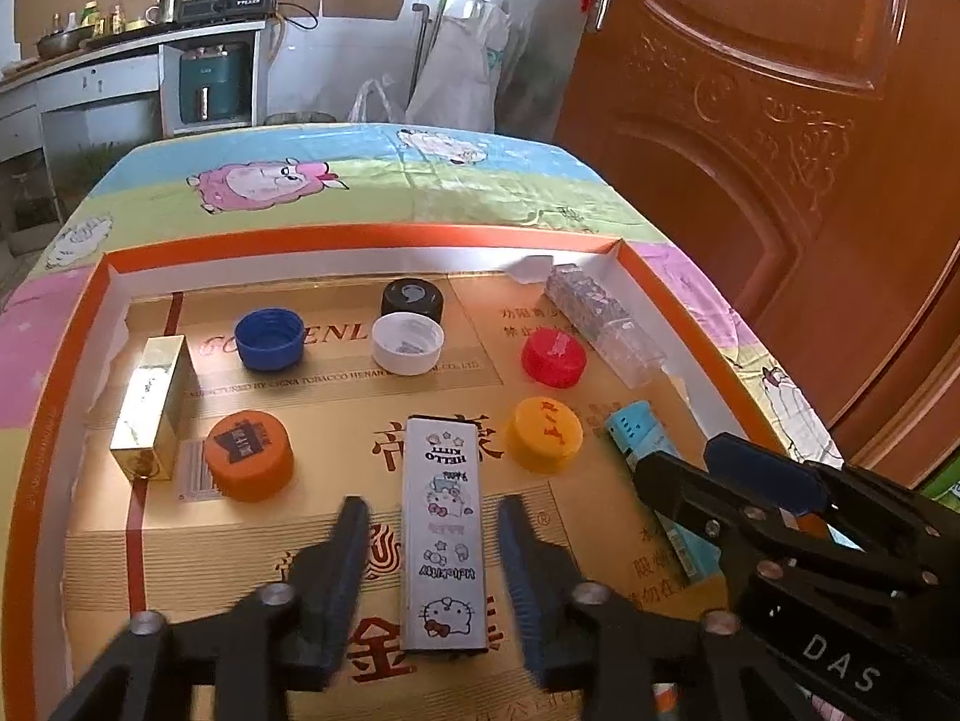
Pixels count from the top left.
### Suppose we store range-from-camera for the black cap at pixel [418, 296] and the gold lighter at pixel [144, 444]. Which gets the minimum of the two ranges, the gold lighter at pixel [144, 444] or the black cap at pixel [418, 296]?
the gold lighter

### Placing cropped thumbnails of the gold lighter at pixel [144, 444] and the black cap at pixel [418, 296] side by side in their original left-to-right order, which would be at the left end, the black cap at pixel [418, 296] or the gold lighter at pixel [144, 444]?
the gold lighter

### If a cord tied at the lens exactly reached the black cap at pixel [418, 296], would it be too short for the white Hello Kitty lighter at pixel [442, 490]?
no

### If a robot sorting these two by position mixed up its rule and ordered them left-to-right instead of right-to-left, which comes first, the gold lighter at pixel [144, 444] or the black cap at pixel [418, 296]?
the gold lighter

### If fog creeps into the image from the bottom edge, which of the white Hello Kitty lighter at pixel [442, 490] or the black cap at pixel [418, 296] is swallowed first?
the white Hello Kitty lighter

